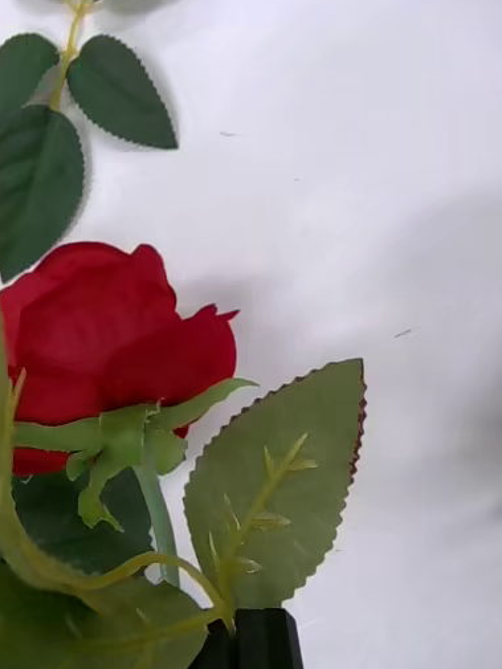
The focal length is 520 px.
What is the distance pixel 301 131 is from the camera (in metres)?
0.215

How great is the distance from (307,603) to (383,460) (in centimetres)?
6.6

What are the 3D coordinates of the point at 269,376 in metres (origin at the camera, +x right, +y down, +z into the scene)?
(0.007, 0.017, 0.213)

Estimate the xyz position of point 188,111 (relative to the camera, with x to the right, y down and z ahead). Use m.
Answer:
(-0.026, -0.093, 0.223)

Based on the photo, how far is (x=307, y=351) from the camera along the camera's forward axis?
0.211 m

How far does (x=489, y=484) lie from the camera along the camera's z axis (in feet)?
0.650

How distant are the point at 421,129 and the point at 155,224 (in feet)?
0.368

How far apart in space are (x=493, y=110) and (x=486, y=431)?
0.121 meters

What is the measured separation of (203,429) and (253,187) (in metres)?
0.102

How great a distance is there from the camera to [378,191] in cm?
20.9

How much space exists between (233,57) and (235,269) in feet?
0.287

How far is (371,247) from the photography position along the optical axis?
209mm

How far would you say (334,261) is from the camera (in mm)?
211

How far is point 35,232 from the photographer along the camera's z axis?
0.229m

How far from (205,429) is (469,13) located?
19.0 cm

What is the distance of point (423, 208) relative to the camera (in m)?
0.206

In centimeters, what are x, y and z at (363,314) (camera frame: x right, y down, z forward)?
(4.4, -0.8, 20.8)

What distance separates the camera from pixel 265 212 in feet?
0.709
